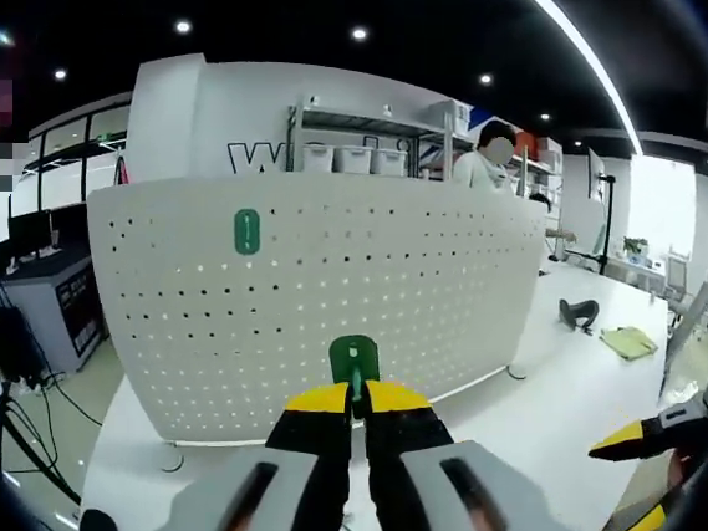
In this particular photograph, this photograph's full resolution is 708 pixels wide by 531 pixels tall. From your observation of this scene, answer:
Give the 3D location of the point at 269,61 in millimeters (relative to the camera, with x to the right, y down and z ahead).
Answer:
(-875, -2113, 2019)

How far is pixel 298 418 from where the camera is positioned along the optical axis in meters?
0.073

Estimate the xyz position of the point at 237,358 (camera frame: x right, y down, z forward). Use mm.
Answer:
(-135, 108, 269)

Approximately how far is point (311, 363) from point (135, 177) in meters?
2.540

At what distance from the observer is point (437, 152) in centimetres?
297.7

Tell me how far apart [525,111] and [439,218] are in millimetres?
4748

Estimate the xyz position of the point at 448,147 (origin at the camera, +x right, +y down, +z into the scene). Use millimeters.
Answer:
(943, -1168, 2308)

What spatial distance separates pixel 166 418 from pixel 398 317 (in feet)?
1.192

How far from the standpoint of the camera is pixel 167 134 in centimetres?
170.4

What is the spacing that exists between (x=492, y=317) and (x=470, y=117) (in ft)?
12.435

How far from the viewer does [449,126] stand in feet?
7.423

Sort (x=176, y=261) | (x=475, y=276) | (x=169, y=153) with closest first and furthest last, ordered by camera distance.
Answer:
1. (x=176, y=261)
2. (x=475, y=276)
3. (x=169, y=153)

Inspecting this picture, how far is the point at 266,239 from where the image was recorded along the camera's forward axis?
248 millimetres

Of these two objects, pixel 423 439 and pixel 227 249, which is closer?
pixel 423 439

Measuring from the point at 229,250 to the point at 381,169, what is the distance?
7.020 feet

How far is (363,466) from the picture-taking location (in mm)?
292

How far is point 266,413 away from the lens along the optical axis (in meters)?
0.304

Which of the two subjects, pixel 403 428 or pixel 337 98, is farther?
pixel 337 98

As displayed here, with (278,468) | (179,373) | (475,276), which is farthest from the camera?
(475,276)

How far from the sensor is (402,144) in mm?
2850

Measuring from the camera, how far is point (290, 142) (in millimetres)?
2336

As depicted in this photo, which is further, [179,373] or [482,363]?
[482,363]

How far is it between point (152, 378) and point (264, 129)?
8.474ft
